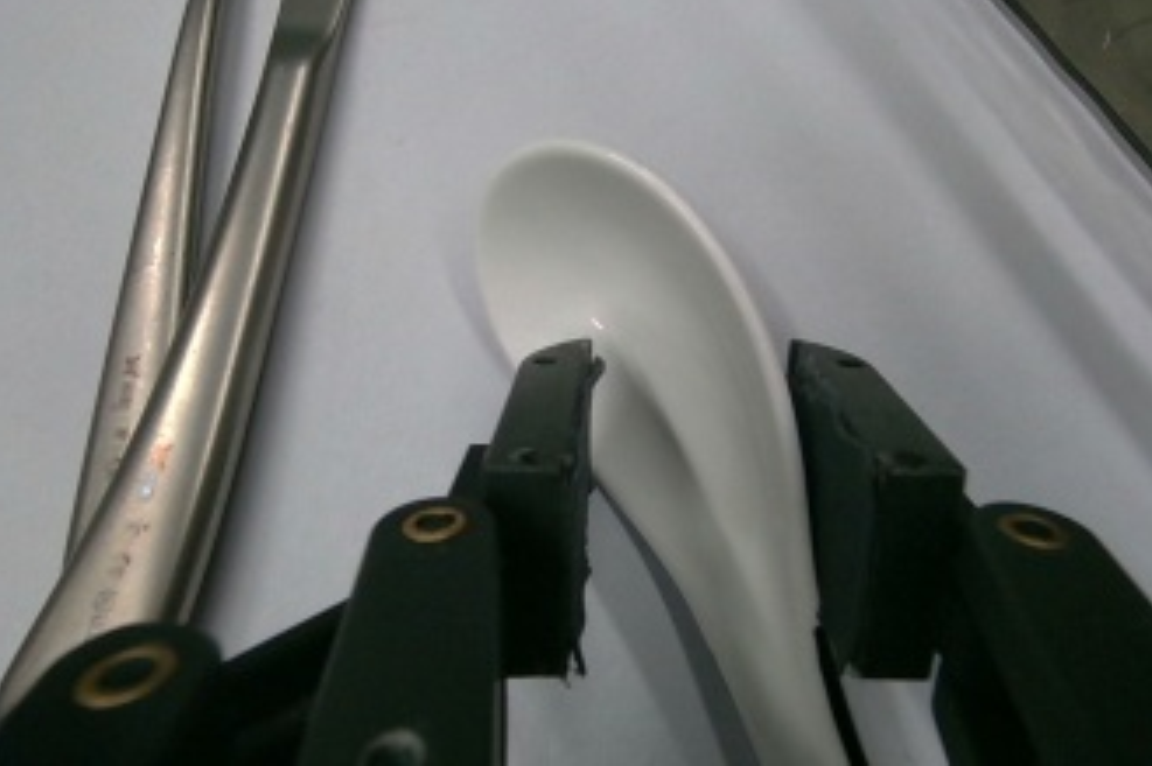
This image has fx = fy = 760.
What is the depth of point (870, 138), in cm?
12.5
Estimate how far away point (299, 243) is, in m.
0.124
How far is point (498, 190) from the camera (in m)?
0.104
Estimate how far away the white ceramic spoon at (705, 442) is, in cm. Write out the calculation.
Real size ≈ 2.4 cm
Edges: (615, 499), (785, 394)
Size in the image = sqrt((785 - 615)^2 + (499 - 394)^2) = 200 px
Depth = focal length * real size / size in the image = 760 * 2.4 / 200 = 9.1 cm
